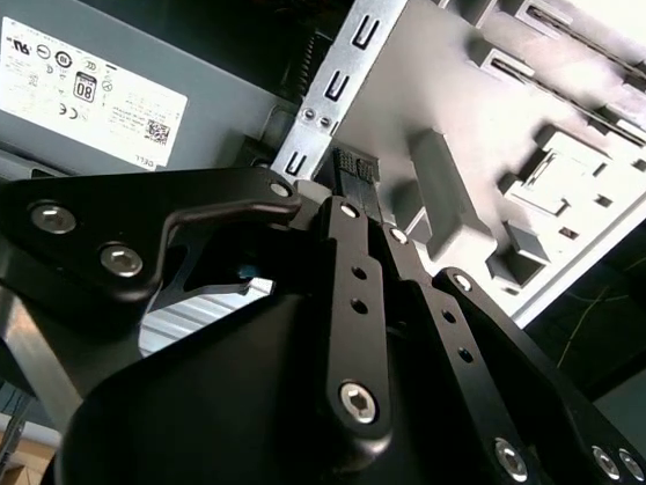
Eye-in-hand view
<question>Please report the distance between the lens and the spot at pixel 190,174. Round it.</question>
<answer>Looks like 10 cm.</answer>
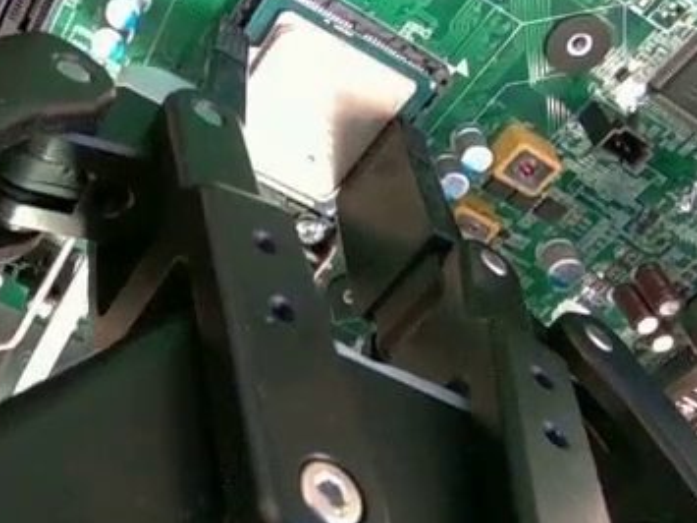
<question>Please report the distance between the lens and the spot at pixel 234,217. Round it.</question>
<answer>Looks like 9 cm.</answer>
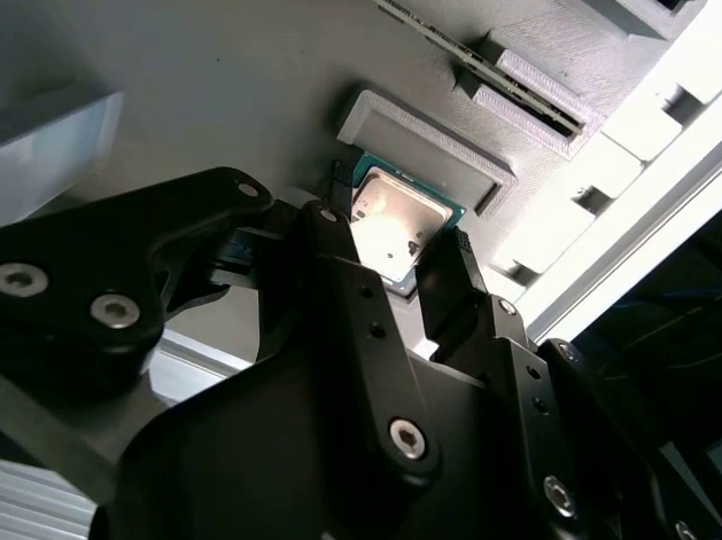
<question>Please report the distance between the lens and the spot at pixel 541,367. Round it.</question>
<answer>Looks like 10 cm.</answer>
